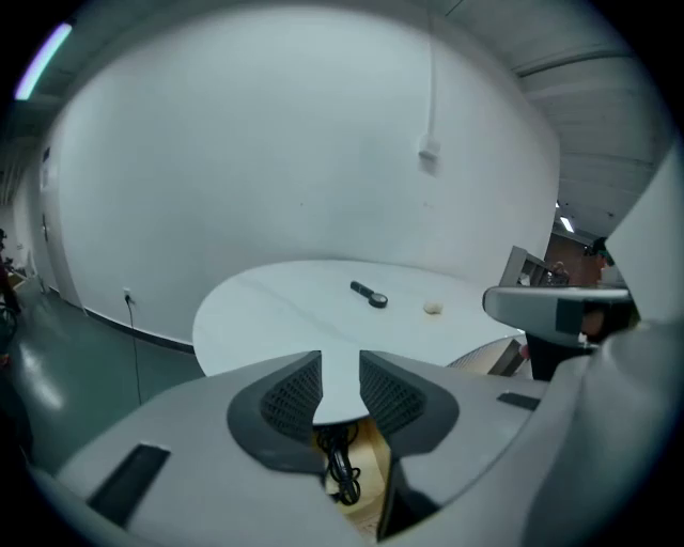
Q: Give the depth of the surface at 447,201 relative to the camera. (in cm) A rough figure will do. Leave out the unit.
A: 70
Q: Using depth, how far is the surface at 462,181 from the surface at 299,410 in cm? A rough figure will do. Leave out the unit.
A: 106
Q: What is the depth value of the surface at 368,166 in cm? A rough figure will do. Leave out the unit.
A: 60
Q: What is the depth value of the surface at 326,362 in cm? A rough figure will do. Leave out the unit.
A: 23
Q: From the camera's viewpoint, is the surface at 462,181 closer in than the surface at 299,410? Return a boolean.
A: False
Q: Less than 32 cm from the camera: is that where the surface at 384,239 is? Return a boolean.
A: False
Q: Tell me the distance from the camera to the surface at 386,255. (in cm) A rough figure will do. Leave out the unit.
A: 77
